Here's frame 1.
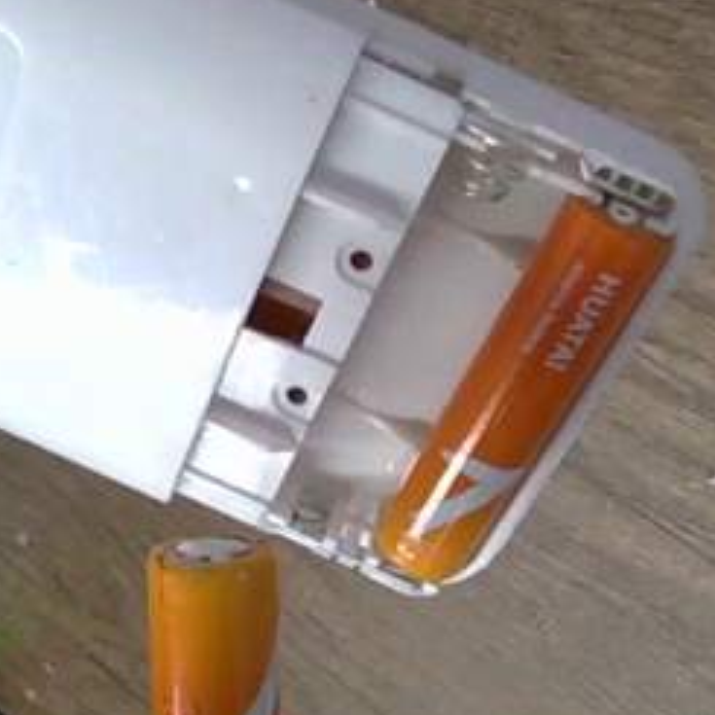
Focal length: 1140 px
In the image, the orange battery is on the right.
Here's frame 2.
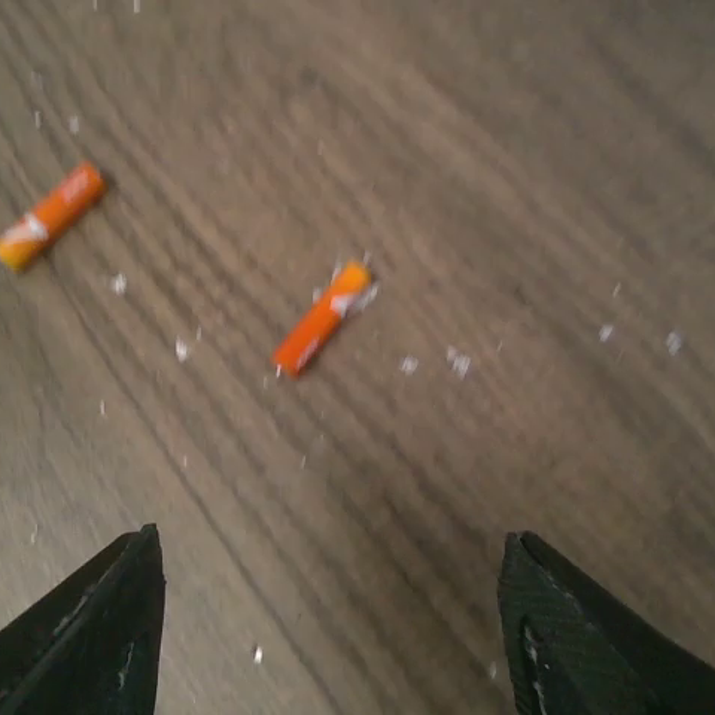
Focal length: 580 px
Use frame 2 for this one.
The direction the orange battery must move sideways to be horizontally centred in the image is right.
